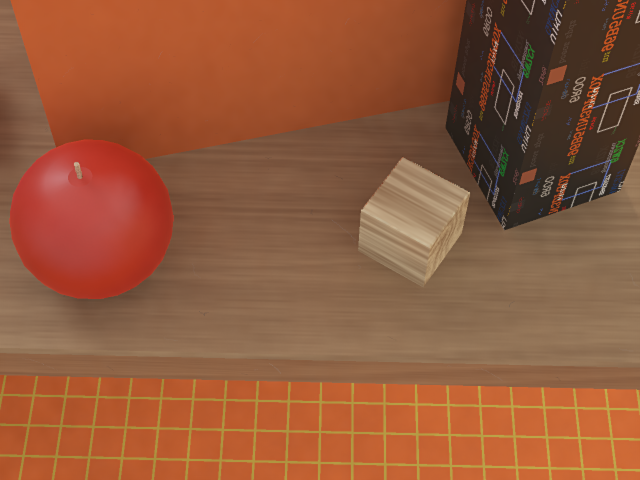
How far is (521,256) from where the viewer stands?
60.7 cm

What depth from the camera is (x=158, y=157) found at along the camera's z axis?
63.9 cm

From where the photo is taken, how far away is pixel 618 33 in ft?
1.64

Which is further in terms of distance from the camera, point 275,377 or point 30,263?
point 275,377

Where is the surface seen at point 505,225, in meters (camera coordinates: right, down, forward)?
(0.099, -0.008, 0.610)

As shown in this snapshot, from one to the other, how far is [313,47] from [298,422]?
867 mm

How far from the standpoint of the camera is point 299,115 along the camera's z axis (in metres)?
0.64

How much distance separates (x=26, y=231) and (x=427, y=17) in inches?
9.14

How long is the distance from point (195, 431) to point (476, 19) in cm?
92.7

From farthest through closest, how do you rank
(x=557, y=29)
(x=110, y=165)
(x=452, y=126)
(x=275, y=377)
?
(x=452, y=126), (x=275, y=377), (x=110, y=165), (x=557, y=29)

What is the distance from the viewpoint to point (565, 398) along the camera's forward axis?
1.42m

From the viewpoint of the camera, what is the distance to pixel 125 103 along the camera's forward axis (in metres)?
0.59

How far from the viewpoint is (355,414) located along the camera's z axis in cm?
140.4

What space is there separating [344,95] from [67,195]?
0.17 meters

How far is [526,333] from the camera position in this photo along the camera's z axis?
1.910 feet

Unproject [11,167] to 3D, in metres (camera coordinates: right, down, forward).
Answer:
(-0.172, -0.040, 0.634)

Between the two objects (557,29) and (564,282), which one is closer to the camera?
(557,29)
